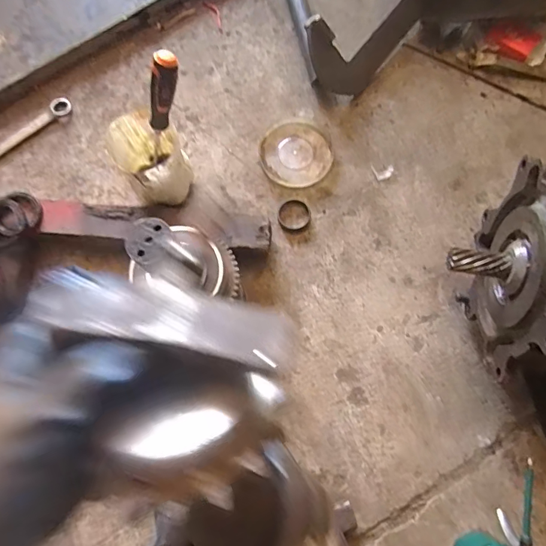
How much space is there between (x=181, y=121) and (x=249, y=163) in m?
0.131

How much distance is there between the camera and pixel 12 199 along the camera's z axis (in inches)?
24.49

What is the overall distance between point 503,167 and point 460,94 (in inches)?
5.67

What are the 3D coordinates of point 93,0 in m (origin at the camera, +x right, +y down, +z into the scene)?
(-0.311, -0.471, 0.759)

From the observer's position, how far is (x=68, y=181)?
706 mm

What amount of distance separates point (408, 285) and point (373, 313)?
6.7 centimetres

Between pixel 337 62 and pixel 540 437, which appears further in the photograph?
pixel 337 62

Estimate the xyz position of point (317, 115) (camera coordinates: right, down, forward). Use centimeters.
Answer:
(7.2, -25.7, 71.5)

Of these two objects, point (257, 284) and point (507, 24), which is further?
point (507, 24)

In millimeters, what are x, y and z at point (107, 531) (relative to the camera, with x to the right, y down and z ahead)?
(-210, 328, 556)

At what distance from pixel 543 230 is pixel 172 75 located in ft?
1.440

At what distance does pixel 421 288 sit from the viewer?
0.635 m

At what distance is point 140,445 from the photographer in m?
0.179

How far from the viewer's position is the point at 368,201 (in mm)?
674

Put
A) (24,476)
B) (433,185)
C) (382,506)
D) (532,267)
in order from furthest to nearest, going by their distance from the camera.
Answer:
(433,185) → (382,506) → (532,267) → (24,476)

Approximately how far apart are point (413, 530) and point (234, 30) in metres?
0.810

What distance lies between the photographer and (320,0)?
774 millimetres

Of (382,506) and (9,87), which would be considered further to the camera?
(9,87)

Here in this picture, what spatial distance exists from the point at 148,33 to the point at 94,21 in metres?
0.090

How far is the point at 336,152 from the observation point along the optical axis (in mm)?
691

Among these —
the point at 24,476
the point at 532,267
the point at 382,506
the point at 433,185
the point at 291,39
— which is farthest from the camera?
the point at 291,39

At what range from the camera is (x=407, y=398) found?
1.949 feet

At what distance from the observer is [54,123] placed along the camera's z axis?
73.7cm
